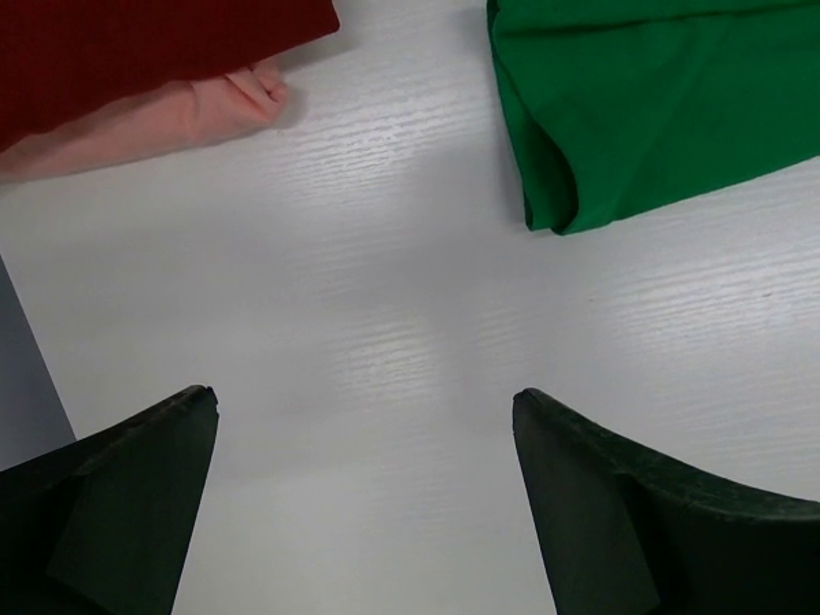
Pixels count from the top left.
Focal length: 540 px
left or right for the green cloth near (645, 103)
Right
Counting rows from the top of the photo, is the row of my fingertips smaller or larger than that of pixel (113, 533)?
Smaller
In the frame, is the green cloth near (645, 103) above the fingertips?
Yes
